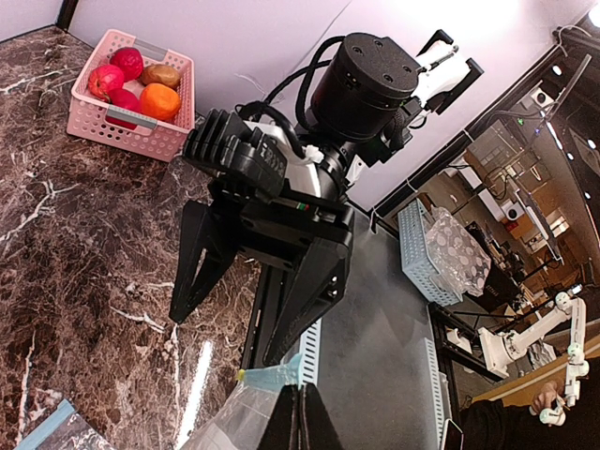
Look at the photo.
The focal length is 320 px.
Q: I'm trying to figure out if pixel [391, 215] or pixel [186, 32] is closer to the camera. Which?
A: Pixel [186, 32].
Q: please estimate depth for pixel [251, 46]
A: ~63.8 cm.
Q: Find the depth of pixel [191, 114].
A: ~50.3 cm.
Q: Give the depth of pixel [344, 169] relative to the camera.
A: ~24.2 cm.
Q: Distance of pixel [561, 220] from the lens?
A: ~388.4 cm.
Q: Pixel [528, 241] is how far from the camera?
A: ~398.9 cm.
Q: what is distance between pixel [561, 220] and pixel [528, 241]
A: ~77.2 cm.
